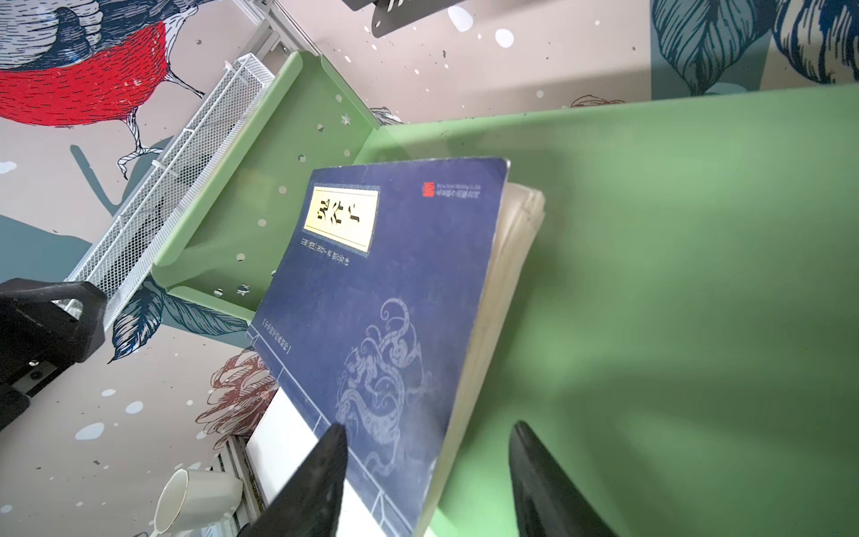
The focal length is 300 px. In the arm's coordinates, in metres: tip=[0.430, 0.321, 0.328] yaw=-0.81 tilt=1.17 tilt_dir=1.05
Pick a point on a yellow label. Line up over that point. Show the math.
Yellow label: pixel (341, 215)
Going straight down, the gripper lands at: (446, 440)
Offset right in the picture ≈ -0.057 m
Offset up in the picture ≈ 0.114 m
Picture right, in the arm's axes = (cos(yaw), sin(yaw)) = (cos(-0.81), sin(-0.81)) = (0.689, -0.724)
Picture up, in the arm's axes = (-sin(yaw), cos(yaw)) = (0.724, 0.689)
Move = offset right · picture right + offset up · picture up = -0.057 · (0.689, -0.724) + 0.114 · (0.724, 0.689) = (0.043, 0.120) m
Target = tip + move = (0.430, 0.321) + (0.043, 0.120) = (0.473, 0.441) m
Length of the move = √(0.043² + 0.120²) = 0.127 m
Already lined up (within 0.02 m)? 0.127 ≥ 0.02, so no
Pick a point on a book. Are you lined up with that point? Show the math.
Book: pixel (374, 330)
Going straight down, the gripper lands at: (446, 440)
Offset right in the picture ≈ -0.033 m
Offset up in the picture ≈ 0.042 m
Picture right, in the arm's axes = (cos(yaw), sin(yaw)) = (cos(-0.81), sin(-0.81)) = (0.689, -0.724)
Picture up, in the arm's axes = (-sin(yaw), cos(yaw)) = (0.724, 0.689)
Move = offset right · picture right + offset up · picture up = -0.033 · (0.689, -0.724) + 0.042 · (0.724, 0.689) = (0.008, 0.053) m
Target = tip + move = (0.430, 0.321) + (0.008, 0.053) = (0.438, 0.374) m
Length of the move = √(0.008² + 0.053²) = 0.054 m
Lined up (within 0.02 m)? 0.054 ≥ 0.02, so no
